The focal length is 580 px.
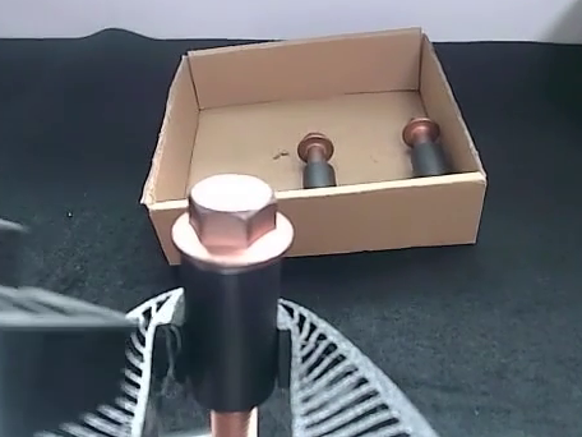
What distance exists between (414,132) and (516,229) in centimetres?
7.8

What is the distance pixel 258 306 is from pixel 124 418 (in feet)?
0.106

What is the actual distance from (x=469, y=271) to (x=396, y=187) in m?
0.054

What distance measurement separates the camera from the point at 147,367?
0.343 ft

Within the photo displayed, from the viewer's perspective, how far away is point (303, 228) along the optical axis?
0.289 metres

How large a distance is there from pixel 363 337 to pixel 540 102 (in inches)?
8.35

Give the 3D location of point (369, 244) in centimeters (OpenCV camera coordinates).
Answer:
(3.9, 1.3, 29.4)

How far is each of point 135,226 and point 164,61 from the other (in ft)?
0.685

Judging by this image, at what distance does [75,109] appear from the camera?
1.466 ft

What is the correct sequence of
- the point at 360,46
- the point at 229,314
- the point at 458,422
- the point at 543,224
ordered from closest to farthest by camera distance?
the point at 229,314, the point at 458,422, the point at 543,224, the point at 360,46

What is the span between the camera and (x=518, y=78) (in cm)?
40.3

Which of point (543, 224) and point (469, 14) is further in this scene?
point (469, 14)

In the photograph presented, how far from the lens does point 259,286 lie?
4.26 inches

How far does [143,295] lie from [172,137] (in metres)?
0.102

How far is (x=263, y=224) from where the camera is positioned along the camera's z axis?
106 millimetres

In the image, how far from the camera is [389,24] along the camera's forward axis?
0.456m

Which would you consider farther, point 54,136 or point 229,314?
point 54,136

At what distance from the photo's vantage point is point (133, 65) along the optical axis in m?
0.492

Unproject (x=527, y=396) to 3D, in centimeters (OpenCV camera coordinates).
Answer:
(9.0, 6.8, 23.1)

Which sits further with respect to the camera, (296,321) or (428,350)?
(428,350)

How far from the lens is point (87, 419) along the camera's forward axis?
9.0 cm

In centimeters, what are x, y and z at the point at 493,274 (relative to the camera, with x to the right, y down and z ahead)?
(9.3, 2.6, 27.8)

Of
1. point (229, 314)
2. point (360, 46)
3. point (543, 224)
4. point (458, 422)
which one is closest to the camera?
point (229, 314)
